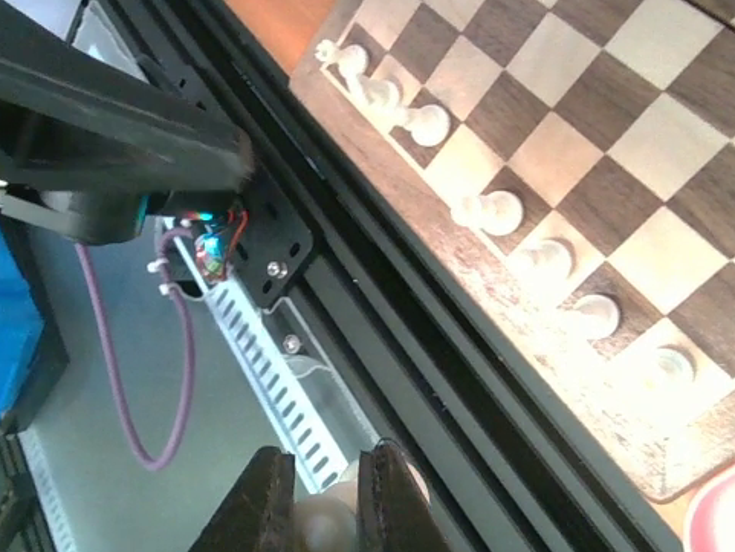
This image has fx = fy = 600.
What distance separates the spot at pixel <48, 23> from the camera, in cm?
57.4cm

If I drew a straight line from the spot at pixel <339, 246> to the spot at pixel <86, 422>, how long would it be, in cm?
36.2cm

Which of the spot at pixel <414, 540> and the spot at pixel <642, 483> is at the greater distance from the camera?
the spot at pixel <642, 483>

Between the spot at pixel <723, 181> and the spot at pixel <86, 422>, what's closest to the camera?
the spot at pixel <723, 181>

